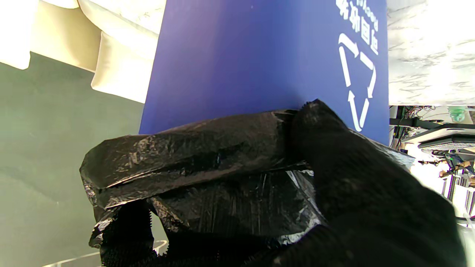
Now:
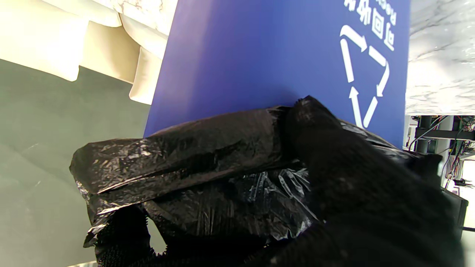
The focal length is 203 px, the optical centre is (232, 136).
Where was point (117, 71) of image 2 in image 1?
[76, 58]
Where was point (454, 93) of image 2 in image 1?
[398, 87]
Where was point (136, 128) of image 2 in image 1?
[101, 121]
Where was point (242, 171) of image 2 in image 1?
moved
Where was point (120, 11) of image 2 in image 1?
out of view
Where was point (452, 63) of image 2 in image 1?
[398, 62]
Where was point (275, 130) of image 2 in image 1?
moved
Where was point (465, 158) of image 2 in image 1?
[406, 141]
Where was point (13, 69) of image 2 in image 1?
out of view
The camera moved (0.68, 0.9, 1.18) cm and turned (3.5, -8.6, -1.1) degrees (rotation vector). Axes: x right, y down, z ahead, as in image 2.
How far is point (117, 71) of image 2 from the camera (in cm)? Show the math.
Same point in image 1: (76, 58)
Lens distortion: small
Corrected for the turn = (76, 58) rotated by (-3.5, 8.6, 1.1) degrees = (123, 76)
Parallax in x = 123 − 117 = 6 px, too small to triangulate
Depth ≈ 51.7 cm
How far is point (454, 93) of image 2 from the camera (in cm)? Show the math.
Same point in image 1: (398, 87)
Lens distortion: small
Corrected for the turn = (398, 87) rotated by (-3.5, 8.6, 1.1) degrees = (455, 97)
Parallax in y = 97 − 93 = 4 px, too small to triangulate
Depth ≈ 48.1 cm
